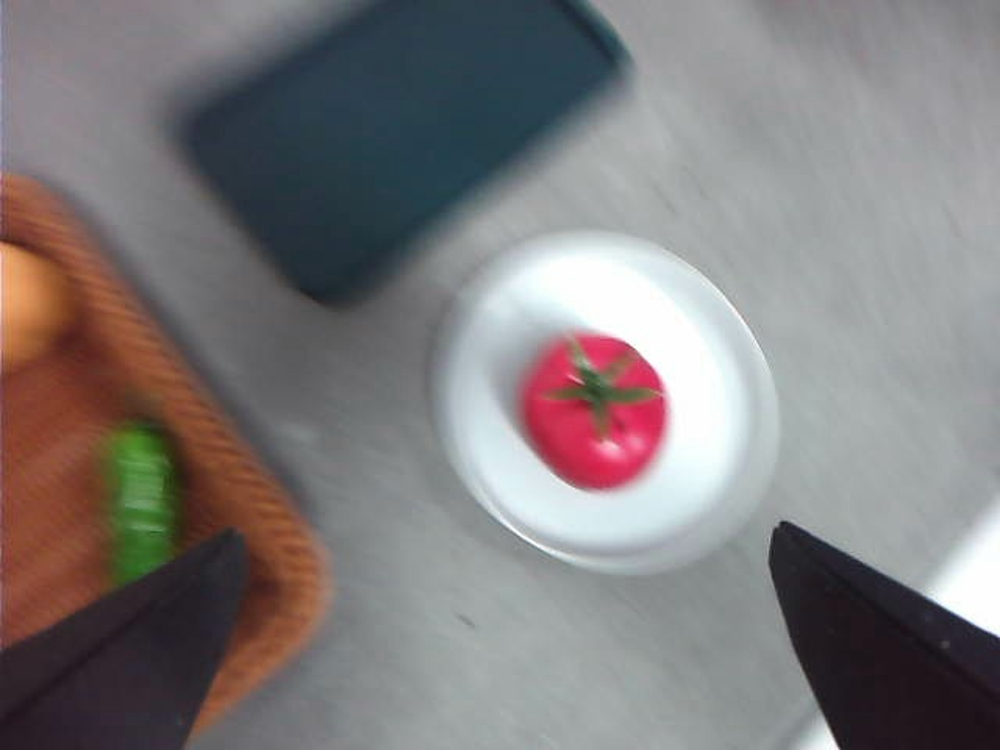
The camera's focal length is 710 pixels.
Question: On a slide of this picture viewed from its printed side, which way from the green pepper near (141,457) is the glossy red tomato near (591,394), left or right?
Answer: right

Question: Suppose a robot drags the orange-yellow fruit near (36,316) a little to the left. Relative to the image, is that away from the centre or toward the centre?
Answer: away from the centre

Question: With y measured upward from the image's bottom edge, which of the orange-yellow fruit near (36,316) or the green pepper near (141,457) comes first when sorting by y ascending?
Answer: the green pepper

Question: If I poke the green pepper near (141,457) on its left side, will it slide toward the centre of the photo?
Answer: yes

